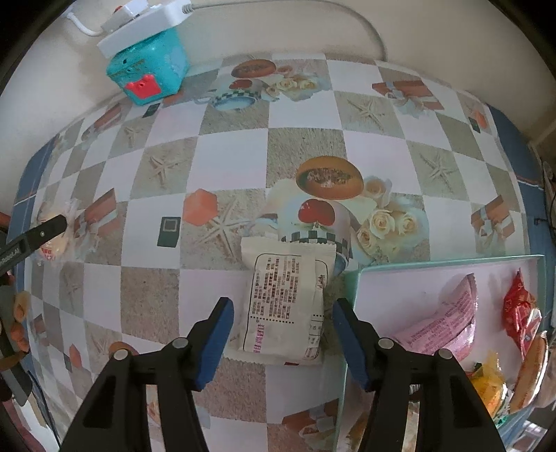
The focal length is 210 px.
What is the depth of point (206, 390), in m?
0.132
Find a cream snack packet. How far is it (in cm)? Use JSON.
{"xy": [280, 325], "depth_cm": 12.4}
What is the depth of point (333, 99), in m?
0.177
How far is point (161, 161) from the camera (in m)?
0.171
